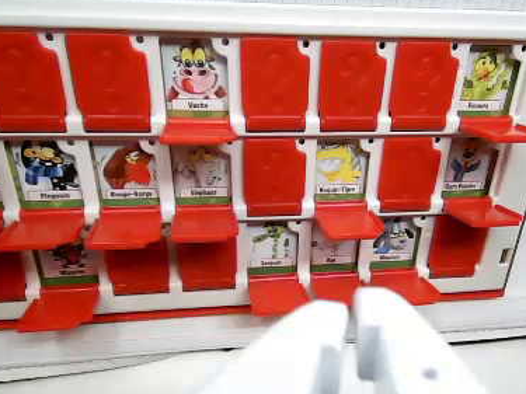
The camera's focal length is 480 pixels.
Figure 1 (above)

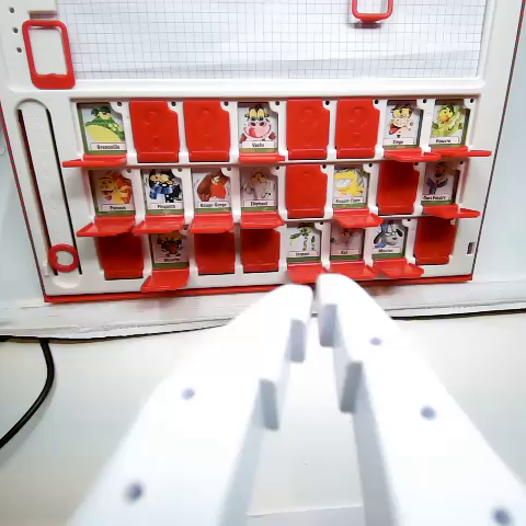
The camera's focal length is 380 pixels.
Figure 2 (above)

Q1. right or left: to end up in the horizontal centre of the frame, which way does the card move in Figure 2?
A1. right

